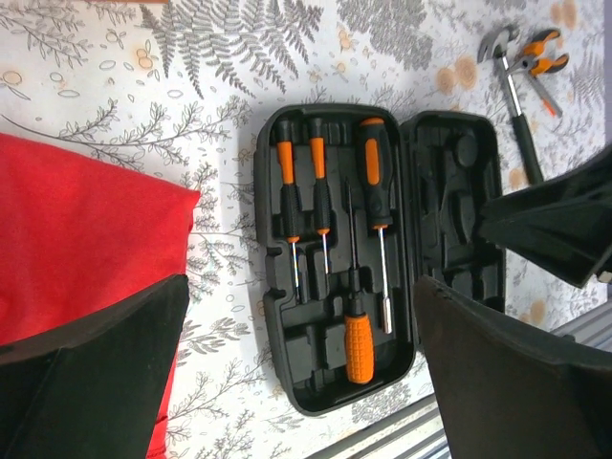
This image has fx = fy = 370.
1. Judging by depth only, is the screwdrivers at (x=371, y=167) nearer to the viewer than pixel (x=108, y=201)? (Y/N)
N
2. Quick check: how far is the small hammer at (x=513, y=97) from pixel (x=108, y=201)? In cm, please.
49.2 cm
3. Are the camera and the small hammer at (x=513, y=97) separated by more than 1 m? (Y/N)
N
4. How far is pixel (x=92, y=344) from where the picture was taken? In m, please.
0.083 m
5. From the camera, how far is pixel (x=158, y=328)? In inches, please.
4.7 in
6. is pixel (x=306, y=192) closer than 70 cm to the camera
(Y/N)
Y
